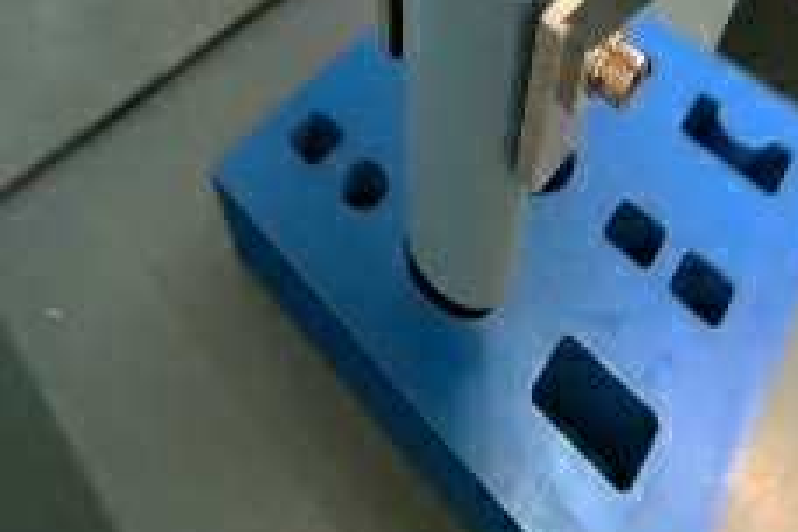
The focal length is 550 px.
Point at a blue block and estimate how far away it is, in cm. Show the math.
Position in the image: (589, 432)
Edge pixels: (397, 437), (791, 106)
Size in the image = sqrt((791 - 397)^2 + (437 - 106)^2) = 515 px
Physical size: about 24.5 cm
Distance from the camera = focal length * physical size / size in the image = 550 * 24.5 / 515 = 26.2 cm
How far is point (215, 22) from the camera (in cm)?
36.8
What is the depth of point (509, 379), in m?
0.212
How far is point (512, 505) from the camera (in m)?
0.190
